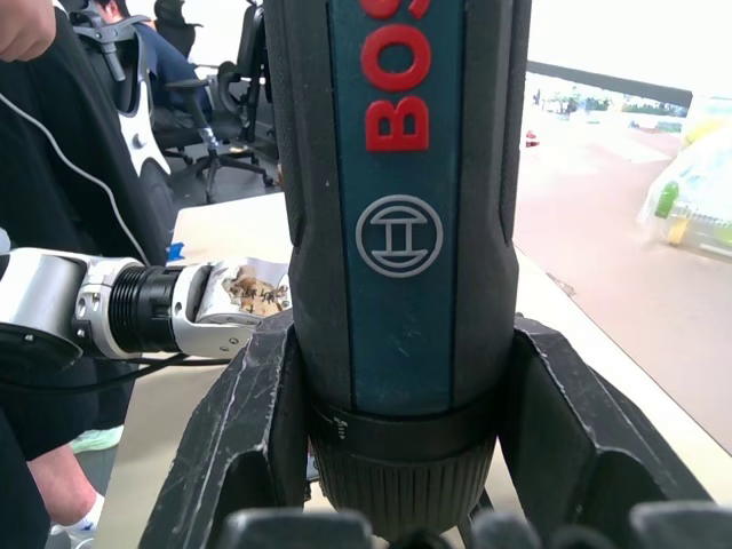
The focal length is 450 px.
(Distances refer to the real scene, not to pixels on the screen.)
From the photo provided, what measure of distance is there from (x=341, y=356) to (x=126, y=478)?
286 mm

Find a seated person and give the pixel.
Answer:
[166,60]

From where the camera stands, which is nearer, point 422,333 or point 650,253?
point 422,333

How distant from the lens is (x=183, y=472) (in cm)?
5.6

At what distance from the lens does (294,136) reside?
0.062 metres

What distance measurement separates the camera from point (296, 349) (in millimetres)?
75

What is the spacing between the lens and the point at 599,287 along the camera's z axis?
415 mm

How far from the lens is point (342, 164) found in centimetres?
6.0

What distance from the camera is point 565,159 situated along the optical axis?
2.325ft

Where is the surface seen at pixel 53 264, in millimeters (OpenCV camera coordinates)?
(-197, -2, 279)

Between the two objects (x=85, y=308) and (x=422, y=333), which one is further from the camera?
(x=85, y=308)

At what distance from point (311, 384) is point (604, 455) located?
0.044 meters

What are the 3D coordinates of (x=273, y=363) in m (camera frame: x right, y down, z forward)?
(-0.014, 0.014, 0.068)

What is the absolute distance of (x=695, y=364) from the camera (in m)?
0.326

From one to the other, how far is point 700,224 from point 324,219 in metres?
0.515

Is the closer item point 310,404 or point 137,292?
point 310,404

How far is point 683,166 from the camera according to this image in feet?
1.570
